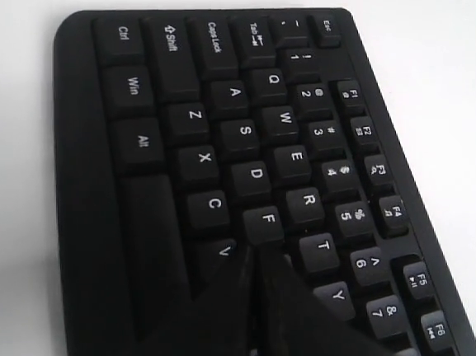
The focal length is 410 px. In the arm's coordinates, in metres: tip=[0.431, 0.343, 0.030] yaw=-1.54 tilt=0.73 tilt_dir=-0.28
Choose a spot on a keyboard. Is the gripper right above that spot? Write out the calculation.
Keyboard: pixel (214, 131)
Going straight down, the gripper lands at: (234, 299)
Error right in the picture ≈ -0.009 m
Error up in the picture ≈ 0.065 m
Picture right, in the arm's axes = (cos(yaw), sin(yaw)) = (cos(-1.54), sin(-1.54)) = (0.031, -1.000)
Picture up, in the arm's axes = (-sin(yaw), cos(yaw)) = (1.000, 0.031)
Move = error right · picture right + error up · picture up = -0.009 · (0.031, -1.000) + 0.065 · (1.000, 0.031) = (0.065, 0.011) m
New position = tip + move = (0.431, 0.343) + (0.065, 0.011) = (0.496, 0.354) m
Length of the move = √(0.065² + 0.011²) = 0.066 m
Lined up (within 0.02 m)? 0.066 ≥ 0.02, so no
